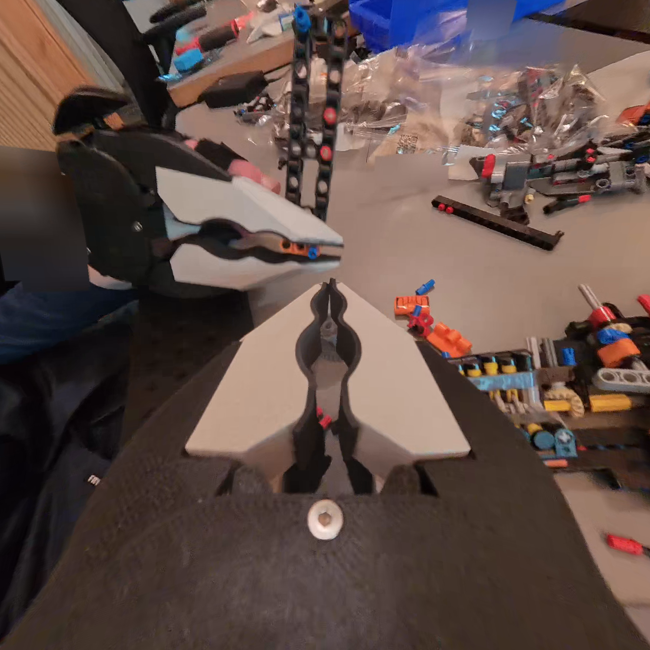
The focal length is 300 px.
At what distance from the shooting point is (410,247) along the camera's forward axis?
0.808 feet

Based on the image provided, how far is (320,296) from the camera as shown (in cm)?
12.1

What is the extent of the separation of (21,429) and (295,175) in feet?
1.048

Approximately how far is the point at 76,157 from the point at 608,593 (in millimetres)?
236

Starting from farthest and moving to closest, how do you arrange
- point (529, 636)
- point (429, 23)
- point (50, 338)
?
point (429, 23) → point (50, 338) → point (529, 636)

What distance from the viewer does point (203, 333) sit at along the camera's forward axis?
0.741ft

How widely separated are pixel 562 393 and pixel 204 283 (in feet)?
0.671

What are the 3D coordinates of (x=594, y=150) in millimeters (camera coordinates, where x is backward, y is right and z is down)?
(-213, 201, -131)

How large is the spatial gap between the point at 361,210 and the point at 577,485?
0.252m

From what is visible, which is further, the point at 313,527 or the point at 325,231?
the point at 325,231

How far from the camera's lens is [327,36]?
12.8cm

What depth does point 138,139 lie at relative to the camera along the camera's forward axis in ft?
0.476

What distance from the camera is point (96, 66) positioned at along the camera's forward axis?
341.4 cm

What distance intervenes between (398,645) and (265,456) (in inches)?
1.48

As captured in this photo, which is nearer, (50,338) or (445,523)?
(445,523)

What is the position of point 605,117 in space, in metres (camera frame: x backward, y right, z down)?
(-0.230, 0.227, -0.169)

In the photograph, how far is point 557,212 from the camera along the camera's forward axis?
0.743 feet

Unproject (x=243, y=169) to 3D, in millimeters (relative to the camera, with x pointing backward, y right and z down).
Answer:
(-182, -51, -98)

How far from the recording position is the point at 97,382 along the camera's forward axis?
31.8 centimetres

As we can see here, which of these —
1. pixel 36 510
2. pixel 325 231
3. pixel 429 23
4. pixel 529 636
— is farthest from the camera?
pixel 429 23

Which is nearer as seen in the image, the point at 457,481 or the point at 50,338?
the point at 457,481

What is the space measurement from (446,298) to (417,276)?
0.029 meters

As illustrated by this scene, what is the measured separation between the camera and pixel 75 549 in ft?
0.168
